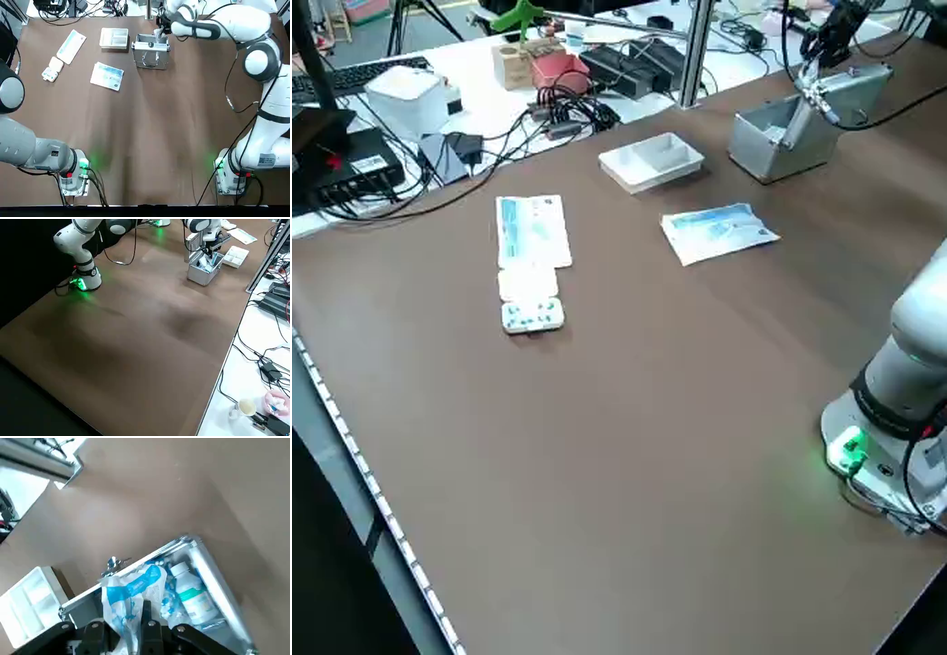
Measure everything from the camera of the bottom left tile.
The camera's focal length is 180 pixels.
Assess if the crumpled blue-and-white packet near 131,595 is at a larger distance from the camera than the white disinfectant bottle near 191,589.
No
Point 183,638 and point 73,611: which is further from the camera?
Point 73,611
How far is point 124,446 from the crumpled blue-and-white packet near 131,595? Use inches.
Around 12.4 inches
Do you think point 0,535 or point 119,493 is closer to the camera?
Point 119,493
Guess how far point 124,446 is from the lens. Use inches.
Around 13.5 inches
